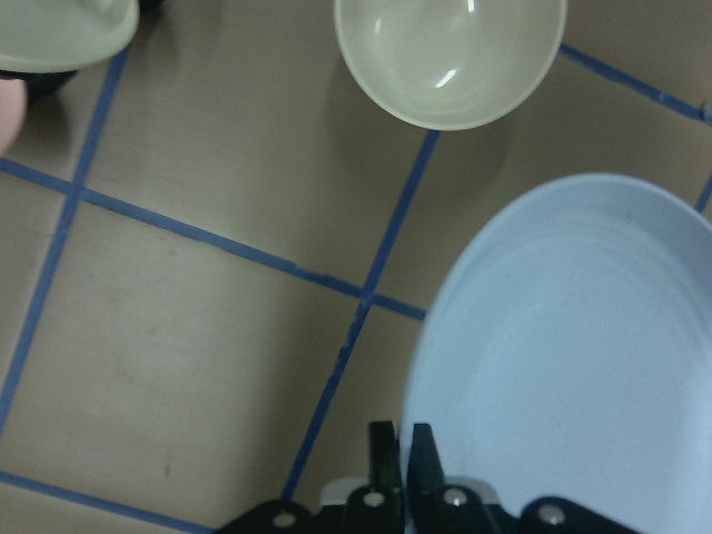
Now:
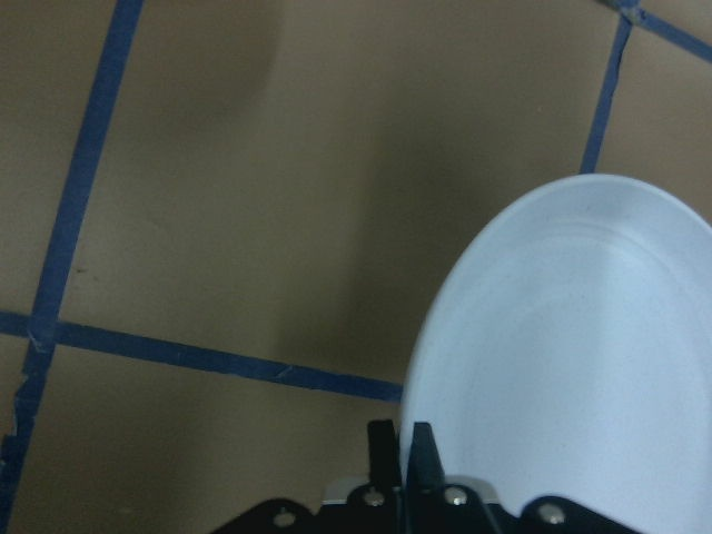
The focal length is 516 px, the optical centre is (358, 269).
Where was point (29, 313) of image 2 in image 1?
[363, 288]
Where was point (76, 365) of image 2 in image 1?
[380, 316]
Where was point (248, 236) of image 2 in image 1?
hidden
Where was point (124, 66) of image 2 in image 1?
[425, 166]
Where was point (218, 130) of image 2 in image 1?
[467, 201]
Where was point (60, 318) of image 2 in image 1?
[376, 292]
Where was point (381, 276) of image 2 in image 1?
hidden
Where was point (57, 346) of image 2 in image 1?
[373, 306]
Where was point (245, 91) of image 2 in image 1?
[484, 181]
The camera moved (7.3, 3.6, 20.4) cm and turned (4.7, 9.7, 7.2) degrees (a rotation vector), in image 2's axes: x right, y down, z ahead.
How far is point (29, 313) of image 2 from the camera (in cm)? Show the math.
Match in image 1: (363, 288)
Lens distortion: small
With the camera's turn undone = (363, 288) rotated by (-4.7, -9.7, -7.2) degrees = (280, 336)
Parallax in x = 280 − 29 = 251 px
Pixels from centre = 280 − 358 = -78 px
Depth = (focal length × move right − pixels from centre × move ahead) / parallax = (516 × 7.3 − (-78) × 20.4) / 251 = (3766.8 − (-1591.2)) / 251 = 5358 / 251 = 21.3 cm
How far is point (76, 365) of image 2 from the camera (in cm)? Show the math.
Match in image 1: (380, 316)
Lens distortion: small
With the camera's turn undone = (380, 316) rotated by (-4.7, -9.7, -7.2) degrees = (301, 362)
Parallax in x = 301 − 76 = 225 px
Pixels from centre = 301 − 358 = -57 px
Depth = (focal length × move right − pixels from centre × move ahead) / parallax = (516 × 7.3 − (-57) × 20.4) / 225 = (3766.8 − (-1162.8)) / 225 = 4929.6 / 225 = 21.9 cm
